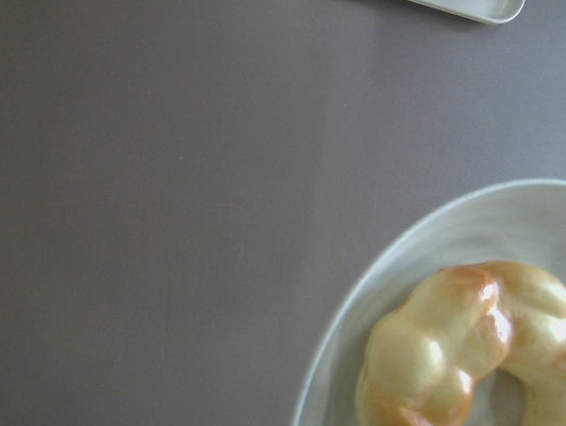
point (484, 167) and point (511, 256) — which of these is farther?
point (484, 167)

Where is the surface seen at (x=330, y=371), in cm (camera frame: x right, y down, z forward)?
(1.5, 4.8, 15.2)

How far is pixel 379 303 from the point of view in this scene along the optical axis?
158mm

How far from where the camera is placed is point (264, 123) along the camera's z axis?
1.209 feet

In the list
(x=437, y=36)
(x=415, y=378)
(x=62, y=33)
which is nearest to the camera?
(x=415, y=378)

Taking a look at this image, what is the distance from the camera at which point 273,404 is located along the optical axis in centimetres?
37.0

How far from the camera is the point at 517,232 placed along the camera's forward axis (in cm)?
18.2

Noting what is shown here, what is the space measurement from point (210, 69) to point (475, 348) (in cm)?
27.2

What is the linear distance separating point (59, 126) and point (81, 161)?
0.027m

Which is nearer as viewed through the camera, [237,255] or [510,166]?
[237,255]

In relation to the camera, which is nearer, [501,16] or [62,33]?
[62,33]

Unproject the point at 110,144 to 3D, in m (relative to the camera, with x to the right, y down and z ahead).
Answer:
(-0.117, -0.046, 0.331)

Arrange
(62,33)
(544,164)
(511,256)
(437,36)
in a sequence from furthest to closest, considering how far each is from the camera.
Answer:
1. (544,164)
2. (437,36)
3. (62,33)
4. (511,256)

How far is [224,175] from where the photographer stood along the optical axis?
35.8 centimetres

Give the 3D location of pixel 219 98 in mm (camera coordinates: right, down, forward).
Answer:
(-46, -82, 356)

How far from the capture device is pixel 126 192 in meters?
0.334

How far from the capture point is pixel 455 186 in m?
0.426

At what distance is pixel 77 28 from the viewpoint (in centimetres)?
32.4

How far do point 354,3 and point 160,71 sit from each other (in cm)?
16.5

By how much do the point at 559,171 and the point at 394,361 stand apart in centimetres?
39.6

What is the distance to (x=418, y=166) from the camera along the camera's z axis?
41.3cm

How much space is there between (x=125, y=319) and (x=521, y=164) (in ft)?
1.178

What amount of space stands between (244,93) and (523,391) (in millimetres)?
265
